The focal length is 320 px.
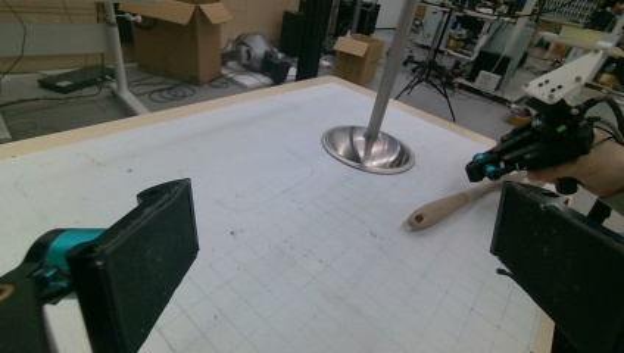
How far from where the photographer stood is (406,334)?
9.95 inches

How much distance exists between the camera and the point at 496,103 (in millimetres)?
3192

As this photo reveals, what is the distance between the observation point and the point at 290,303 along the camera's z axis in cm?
25.9

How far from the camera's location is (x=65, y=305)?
227 mm

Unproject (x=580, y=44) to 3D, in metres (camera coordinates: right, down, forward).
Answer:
(2.400, -1.179, 2.837)

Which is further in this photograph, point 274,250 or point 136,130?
point 136,130

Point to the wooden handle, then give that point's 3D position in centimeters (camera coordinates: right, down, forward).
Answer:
(449,208), at (16.5, 3.8, 38.3)

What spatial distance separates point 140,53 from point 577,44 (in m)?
3.64

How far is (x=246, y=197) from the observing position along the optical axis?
35.9cm

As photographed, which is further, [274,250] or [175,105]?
[175,105]

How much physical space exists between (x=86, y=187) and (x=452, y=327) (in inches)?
14.87

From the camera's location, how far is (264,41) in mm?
2483

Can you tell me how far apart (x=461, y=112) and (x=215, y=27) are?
6.900 feet

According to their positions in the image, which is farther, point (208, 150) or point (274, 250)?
point (208, 150)

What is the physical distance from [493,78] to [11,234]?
12.379 ft

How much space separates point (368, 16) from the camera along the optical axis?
3421mm

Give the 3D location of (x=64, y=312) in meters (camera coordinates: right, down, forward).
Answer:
(-0.175, 0.096, 0.223)

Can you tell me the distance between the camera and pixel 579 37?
299.9cm
